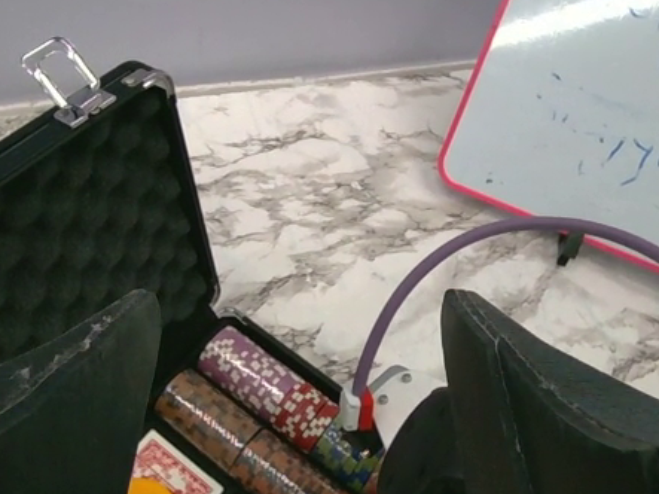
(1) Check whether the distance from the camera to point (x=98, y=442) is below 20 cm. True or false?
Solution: True.
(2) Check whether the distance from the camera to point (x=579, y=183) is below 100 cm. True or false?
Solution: True.
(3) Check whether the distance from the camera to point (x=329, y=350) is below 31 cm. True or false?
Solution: False.
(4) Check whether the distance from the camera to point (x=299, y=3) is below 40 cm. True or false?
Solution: False.
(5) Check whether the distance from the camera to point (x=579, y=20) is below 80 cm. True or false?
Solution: True.
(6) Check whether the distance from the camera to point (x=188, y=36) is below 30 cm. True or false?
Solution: False.
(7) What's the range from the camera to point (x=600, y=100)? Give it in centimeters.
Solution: 57.0
